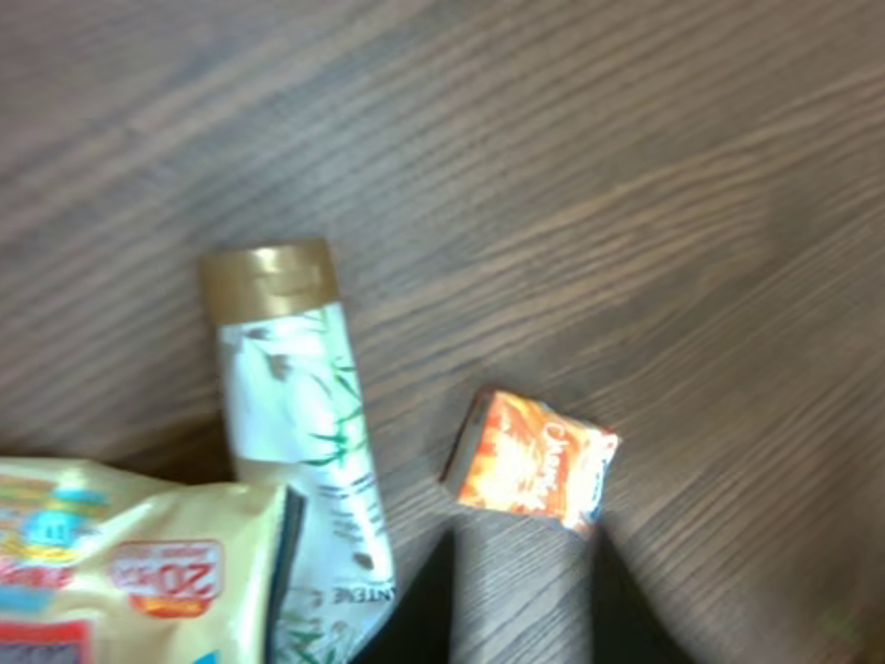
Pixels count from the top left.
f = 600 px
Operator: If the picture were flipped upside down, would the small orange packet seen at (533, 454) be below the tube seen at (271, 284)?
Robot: no
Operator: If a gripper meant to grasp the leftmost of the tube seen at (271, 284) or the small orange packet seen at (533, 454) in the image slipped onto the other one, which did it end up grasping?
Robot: the small orange packet
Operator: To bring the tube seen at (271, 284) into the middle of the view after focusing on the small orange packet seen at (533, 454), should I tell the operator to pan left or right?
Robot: left
